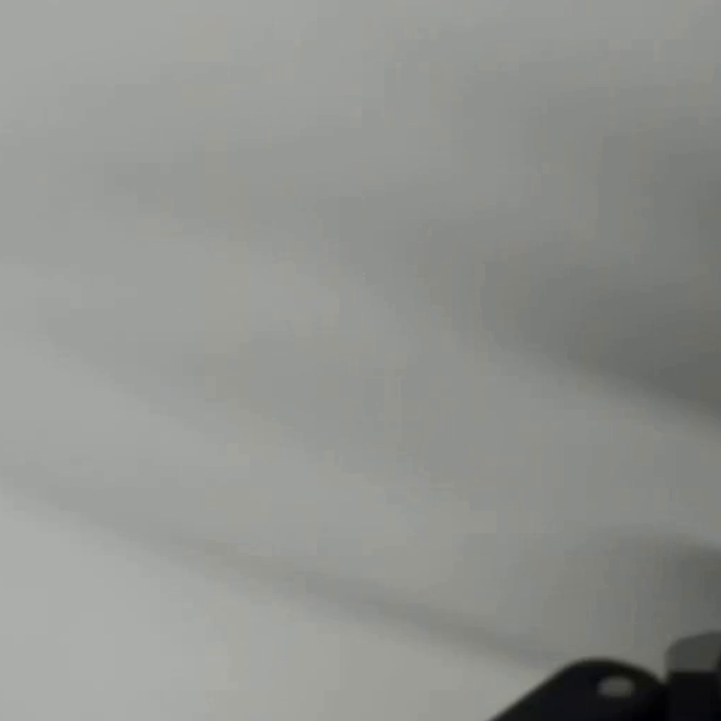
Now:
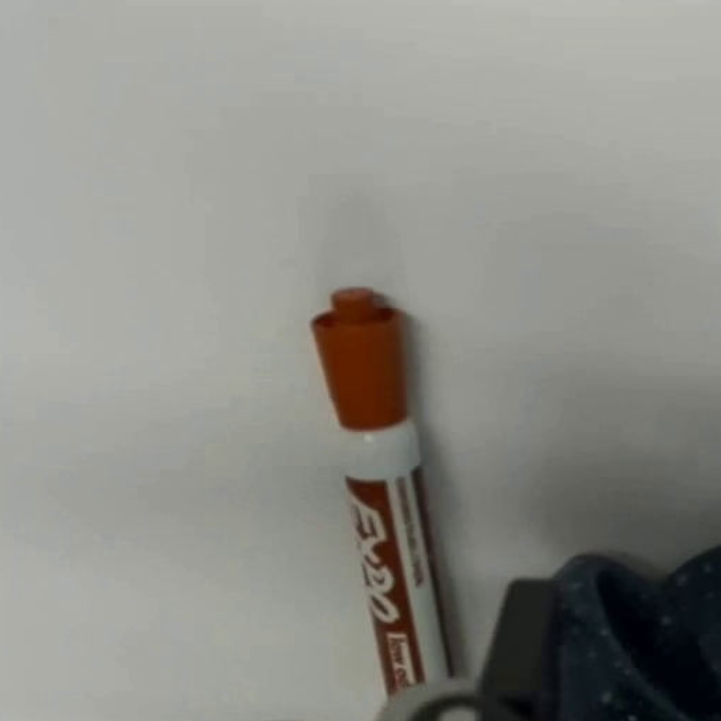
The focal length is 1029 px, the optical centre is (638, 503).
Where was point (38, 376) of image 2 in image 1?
[414, 329]
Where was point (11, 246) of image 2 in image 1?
[416, 167]
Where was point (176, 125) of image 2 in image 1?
[659, 33]
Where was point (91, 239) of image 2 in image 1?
[514, 172]
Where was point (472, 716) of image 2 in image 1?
on the gripper
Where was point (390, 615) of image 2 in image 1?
out of view
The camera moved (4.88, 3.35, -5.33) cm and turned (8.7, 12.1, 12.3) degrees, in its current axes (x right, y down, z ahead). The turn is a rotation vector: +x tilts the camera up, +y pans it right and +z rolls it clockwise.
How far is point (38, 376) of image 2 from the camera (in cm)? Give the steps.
In image 1: (414, 329)
Lens distortion: small
Without the rotation = (414, 329) rotated by (-8.7, -12.1, -12.3) degrees = (159, 558)
Shift in y = 558 − 376 = 182 px
Pixels from centre = 558 − 503 = 55 px
Depth = (focal length × move down − pixels from centre × move ahead) ÷ shift = (1029 × 3.35 − 55 × (-5.33)) ÷ 182 = (3447.15 − (-293.15)) ÷ 182 = 3740.3 ÷ 182 = 20.6 cm
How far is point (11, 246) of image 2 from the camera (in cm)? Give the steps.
In image 1: (416, 167)
Lens distortion: small
Without the rotation = (416, 167) rotated by (-8.7, -12.1, -12.3) degrees = (133, 394)
Shift in y = 394 − 246 = 148 px
Pixels from centre = 394 − 503 = -109 px
Depth = (focal length × move down − pixels from centre × move ahead) ÷ shift = (1029 × 3.35 − (-109) × (-5.33)) ÷ 148 = (3447.15 − 580.97) ÷ 148 = 2866.18 ÷ 148 = 19.4 cm
